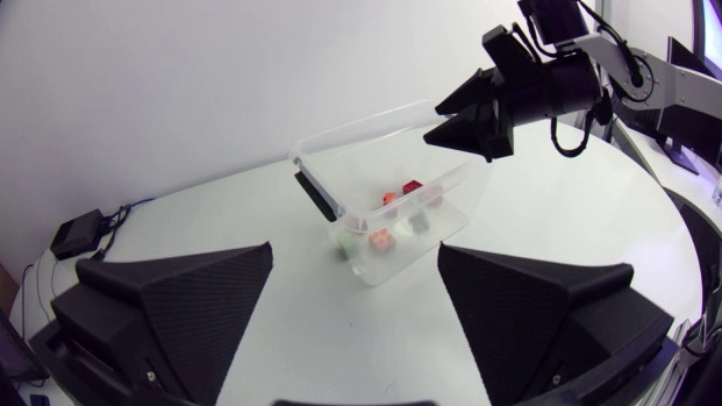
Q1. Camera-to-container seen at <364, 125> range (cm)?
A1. 39.6 centimeters

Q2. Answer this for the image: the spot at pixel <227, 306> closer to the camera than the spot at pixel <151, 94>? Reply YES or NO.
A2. YES

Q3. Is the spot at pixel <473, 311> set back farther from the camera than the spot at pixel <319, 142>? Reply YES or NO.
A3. NO

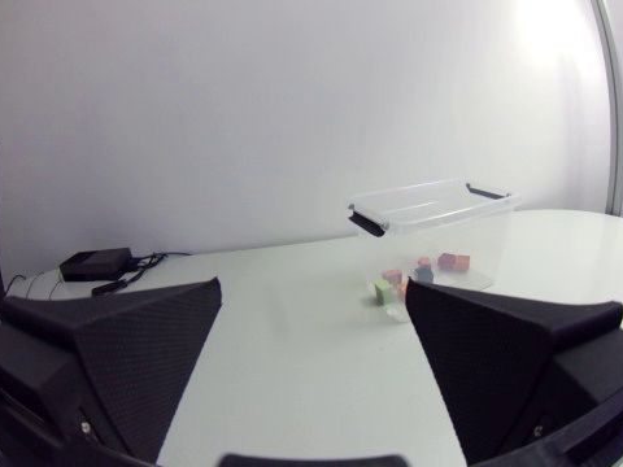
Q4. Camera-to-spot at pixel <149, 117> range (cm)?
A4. 69.3 centimeters

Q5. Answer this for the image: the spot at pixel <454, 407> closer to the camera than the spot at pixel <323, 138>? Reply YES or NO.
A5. YES

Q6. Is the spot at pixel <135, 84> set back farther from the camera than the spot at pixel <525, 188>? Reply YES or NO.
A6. NO

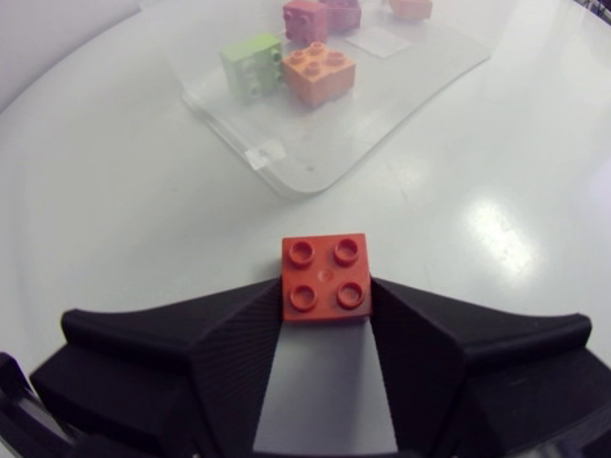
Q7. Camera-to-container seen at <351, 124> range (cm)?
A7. 15.6 centimeters

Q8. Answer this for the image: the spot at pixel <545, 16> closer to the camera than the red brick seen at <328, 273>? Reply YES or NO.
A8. NO

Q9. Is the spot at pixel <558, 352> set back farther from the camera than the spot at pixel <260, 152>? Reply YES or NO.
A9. NO

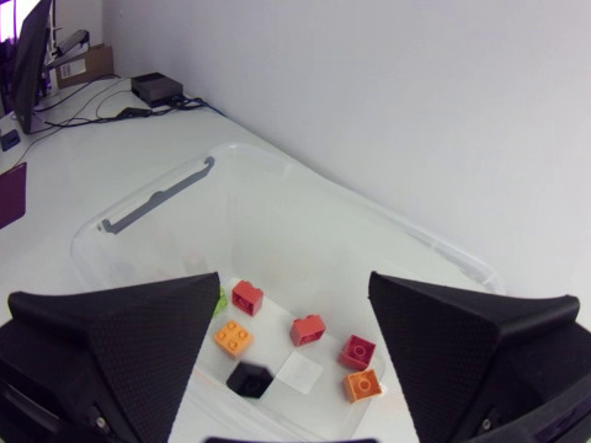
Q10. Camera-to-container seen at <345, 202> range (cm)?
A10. 22.7 centimeters

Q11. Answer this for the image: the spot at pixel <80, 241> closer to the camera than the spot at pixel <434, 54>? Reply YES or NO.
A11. YES

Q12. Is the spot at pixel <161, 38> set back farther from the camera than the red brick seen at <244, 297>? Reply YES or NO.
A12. YES

